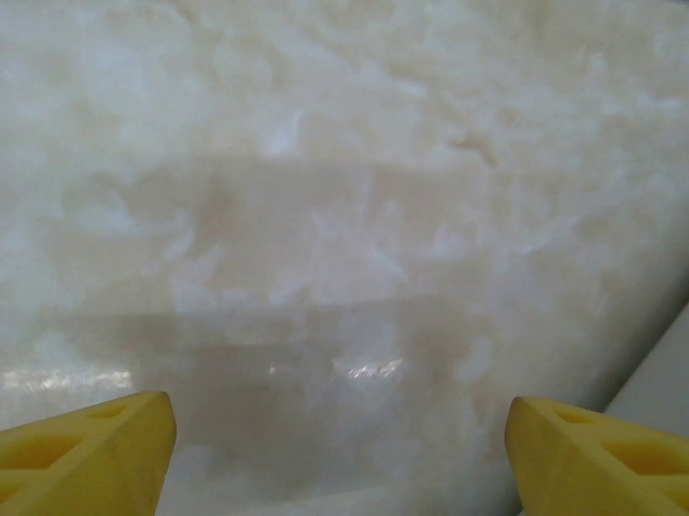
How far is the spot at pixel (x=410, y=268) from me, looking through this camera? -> 198mm
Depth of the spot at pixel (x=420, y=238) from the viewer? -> 201mm
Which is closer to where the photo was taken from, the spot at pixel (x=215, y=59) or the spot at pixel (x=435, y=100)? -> The spot at pixel (x=215, y=59)
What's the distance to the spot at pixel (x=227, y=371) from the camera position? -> 171mm
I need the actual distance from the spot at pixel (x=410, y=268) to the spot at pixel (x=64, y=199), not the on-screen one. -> 146mm
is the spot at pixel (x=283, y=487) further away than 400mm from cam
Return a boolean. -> False
